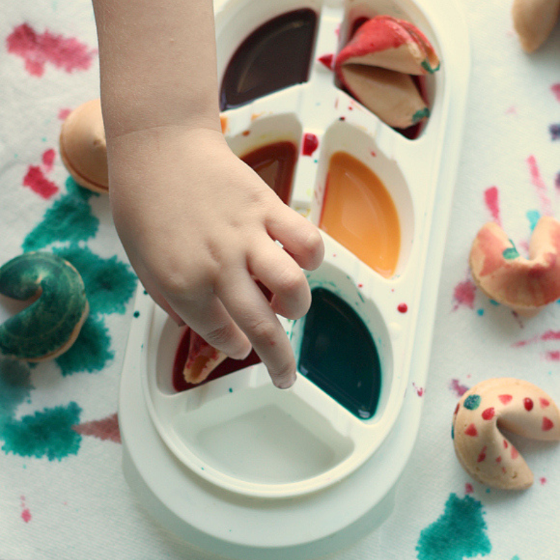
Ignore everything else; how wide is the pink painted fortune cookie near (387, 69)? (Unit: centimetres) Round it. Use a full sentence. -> A gripper closing on the pink painted fortune cookie near (387, 69) needs an opening of about 6 cm.
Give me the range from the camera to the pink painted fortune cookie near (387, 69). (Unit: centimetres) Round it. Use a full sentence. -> Looking through the camera, the pink painted fortune cookie near (387, 69) is about 48 cm away.
